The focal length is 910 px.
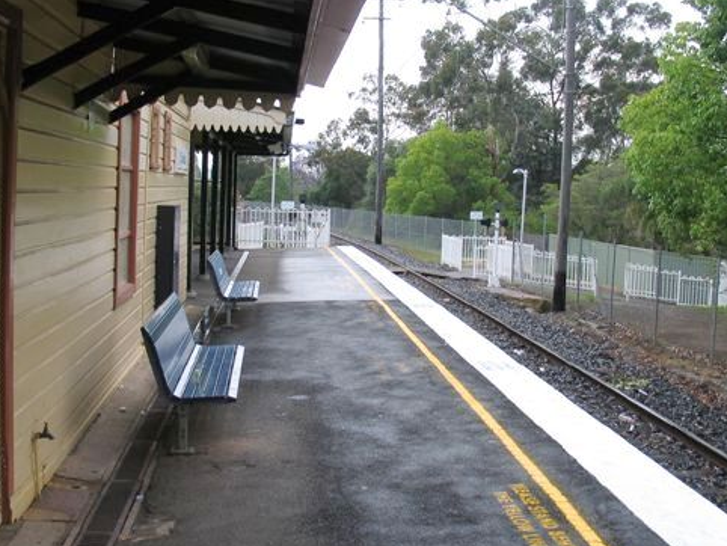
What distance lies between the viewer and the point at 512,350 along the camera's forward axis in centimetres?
1171

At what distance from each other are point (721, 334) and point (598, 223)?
29496 mm

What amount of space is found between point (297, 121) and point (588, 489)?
604 inches

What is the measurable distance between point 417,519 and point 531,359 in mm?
6081

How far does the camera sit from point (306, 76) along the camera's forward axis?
22.2ft

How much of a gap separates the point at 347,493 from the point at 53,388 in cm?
201

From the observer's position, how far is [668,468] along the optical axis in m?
6.77

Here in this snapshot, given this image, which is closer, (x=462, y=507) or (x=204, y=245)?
(x=462, y=507)

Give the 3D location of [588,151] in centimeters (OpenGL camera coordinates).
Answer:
(1613, 869, -6518)

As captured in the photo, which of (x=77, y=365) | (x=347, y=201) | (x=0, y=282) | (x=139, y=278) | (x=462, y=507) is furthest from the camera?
(x=347, y=201)

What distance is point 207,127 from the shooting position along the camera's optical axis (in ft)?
54.9

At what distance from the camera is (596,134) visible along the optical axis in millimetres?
65186

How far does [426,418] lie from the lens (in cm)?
770

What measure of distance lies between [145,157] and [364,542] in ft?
20.7

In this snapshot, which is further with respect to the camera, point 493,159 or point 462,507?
point 493,159

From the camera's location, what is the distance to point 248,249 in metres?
27.7

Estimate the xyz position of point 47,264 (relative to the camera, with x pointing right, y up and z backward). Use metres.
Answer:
(-1.97, 0.05, -5.64)

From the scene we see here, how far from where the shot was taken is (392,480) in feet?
19.9

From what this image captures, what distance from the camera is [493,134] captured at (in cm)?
6214

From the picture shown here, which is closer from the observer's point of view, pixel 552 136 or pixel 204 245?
pixel 204 245

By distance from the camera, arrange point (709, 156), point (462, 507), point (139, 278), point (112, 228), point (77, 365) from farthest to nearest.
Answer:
point (709, 156)
point (139, 278)
point (112, 228)
point (77, 365)
point (462, 507)

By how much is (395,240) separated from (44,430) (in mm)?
44242

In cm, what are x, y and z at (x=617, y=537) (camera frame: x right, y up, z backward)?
(142, -148, -509)
